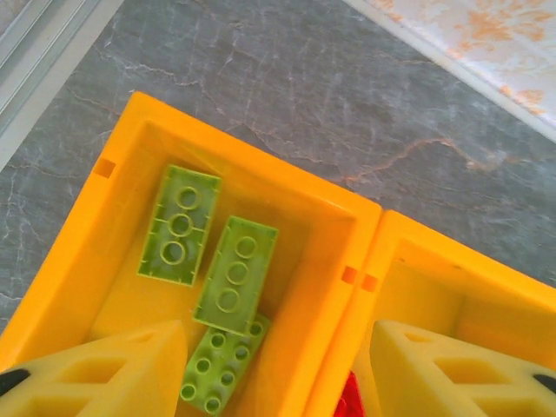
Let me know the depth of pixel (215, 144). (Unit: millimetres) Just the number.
145
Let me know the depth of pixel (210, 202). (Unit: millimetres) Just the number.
193
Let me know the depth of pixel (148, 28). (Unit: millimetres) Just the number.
224
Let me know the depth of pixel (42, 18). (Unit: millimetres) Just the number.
233
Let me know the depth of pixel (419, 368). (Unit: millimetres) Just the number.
65
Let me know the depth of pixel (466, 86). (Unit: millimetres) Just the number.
259
